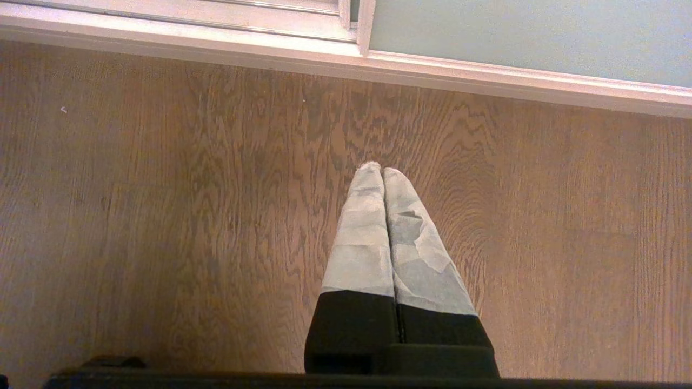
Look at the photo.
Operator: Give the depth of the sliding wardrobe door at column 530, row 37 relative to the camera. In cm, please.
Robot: 44.1 centimetres
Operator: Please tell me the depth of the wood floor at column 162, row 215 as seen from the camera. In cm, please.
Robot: 60.7 centimetres
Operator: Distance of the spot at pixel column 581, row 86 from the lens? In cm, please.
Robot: 55.2 centimetres
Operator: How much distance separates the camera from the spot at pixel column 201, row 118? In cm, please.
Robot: 61.4 centimetres
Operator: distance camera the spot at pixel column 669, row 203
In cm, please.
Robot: 65.0 centimetres
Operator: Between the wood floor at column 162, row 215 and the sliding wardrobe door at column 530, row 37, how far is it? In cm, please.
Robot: 62.8 centimetres
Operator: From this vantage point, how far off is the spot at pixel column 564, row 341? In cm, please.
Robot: 63.5 centimetres
